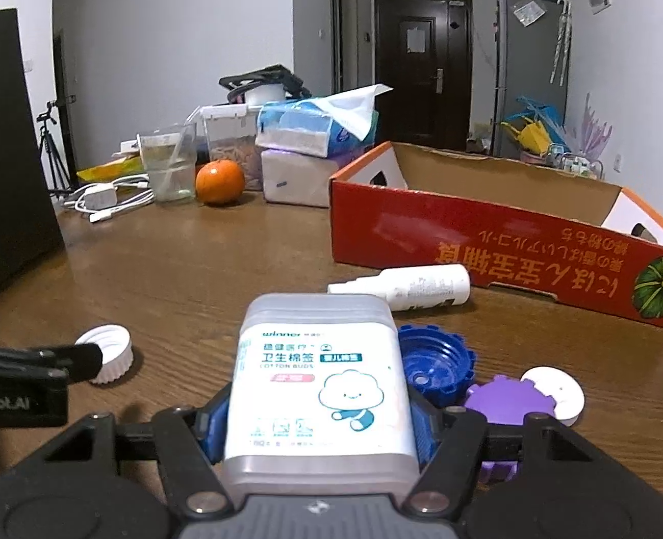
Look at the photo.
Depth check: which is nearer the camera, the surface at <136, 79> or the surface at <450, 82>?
the surface at <136, 79>

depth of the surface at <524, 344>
23 centimeters

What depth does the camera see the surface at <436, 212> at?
27 centimeters

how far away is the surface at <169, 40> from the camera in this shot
258 centimeters

